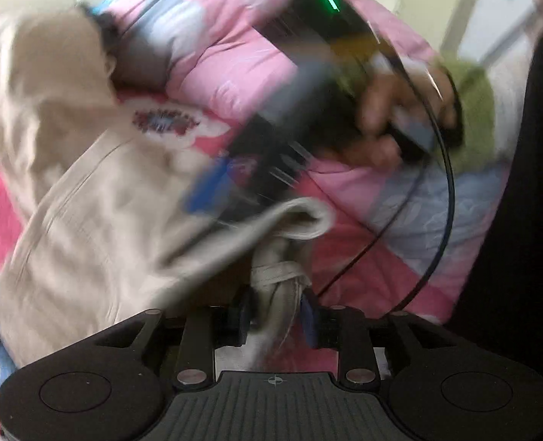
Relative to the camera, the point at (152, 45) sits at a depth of 44.5 cm.
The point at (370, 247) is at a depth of 34.4 cm.
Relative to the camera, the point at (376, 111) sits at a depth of 15.3 cm.
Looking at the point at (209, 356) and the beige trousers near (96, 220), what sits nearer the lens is the point at (209, 356).
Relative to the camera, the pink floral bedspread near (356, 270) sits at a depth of 30.8 cm.
